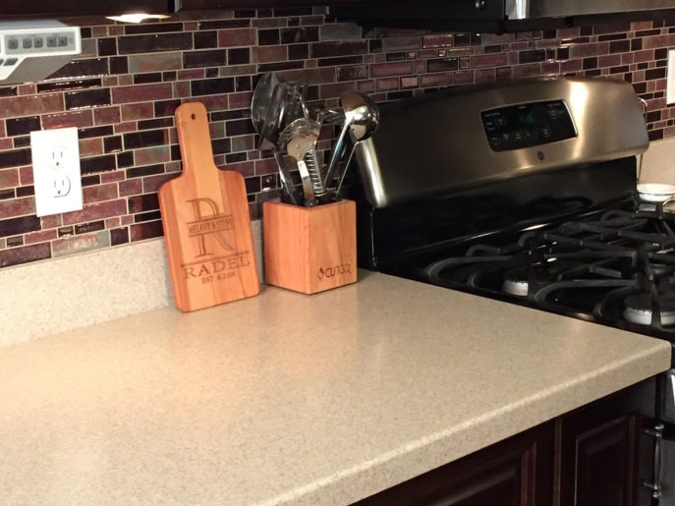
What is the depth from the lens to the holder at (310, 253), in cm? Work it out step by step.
Edges: (263, 247), (356, 247)
Actual size across the view ≈ 14.6 cm
Size in the image = 356 − 263 = 93 px
Focal length ≈ 1260 px
Depth = focal length × actual size ÷ size in the image = 1260 × 14.6 ÷ 93 = 197.8 cm
